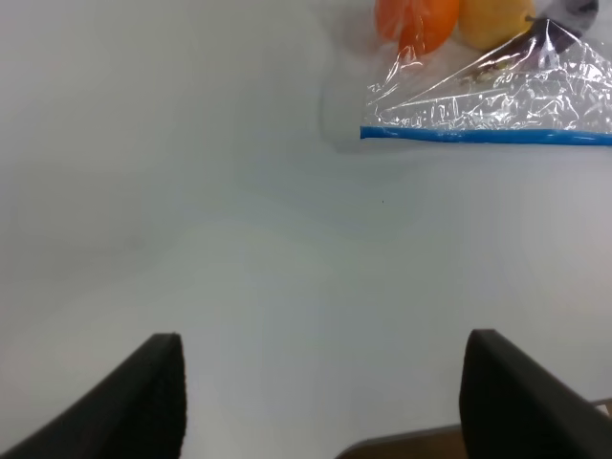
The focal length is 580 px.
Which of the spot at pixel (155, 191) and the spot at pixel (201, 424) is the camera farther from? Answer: The spot at pixel (155, 191)
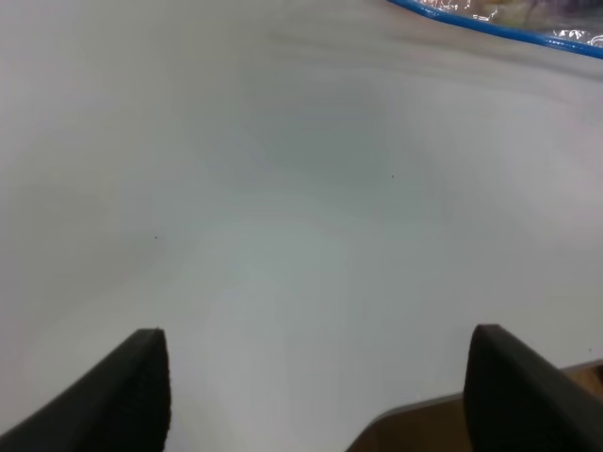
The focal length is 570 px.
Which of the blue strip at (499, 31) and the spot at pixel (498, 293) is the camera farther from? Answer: The blue strip at (499, 31)
